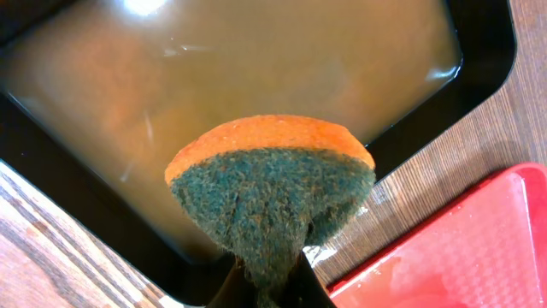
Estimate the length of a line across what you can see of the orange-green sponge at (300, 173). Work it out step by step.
Actual size ≈ 4.8 cm
Endpoints: (213, 240), (351, 135)
Size in pixels = sqrt((351 - 213)^2 + (240 - 135)^2) = 173 px
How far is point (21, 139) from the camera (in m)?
0.136
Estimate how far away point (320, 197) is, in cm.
7.2
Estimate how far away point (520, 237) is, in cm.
30.6
